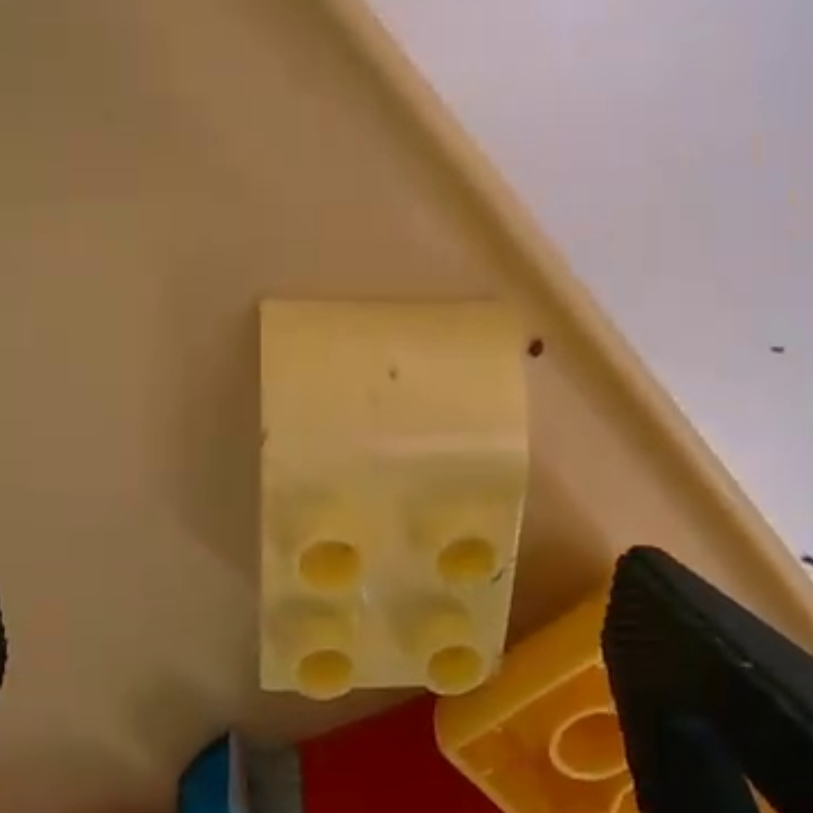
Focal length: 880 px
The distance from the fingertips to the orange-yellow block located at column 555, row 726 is 5 cm.
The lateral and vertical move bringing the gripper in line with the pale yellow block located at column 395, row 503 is 1 cm to the right and 0 cm up.
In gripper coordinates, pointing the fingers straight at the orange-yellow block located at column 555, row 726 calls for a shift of 3 cm to the right and 3 cm down.
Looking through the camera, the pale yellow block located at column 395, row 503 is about 11 cm away.
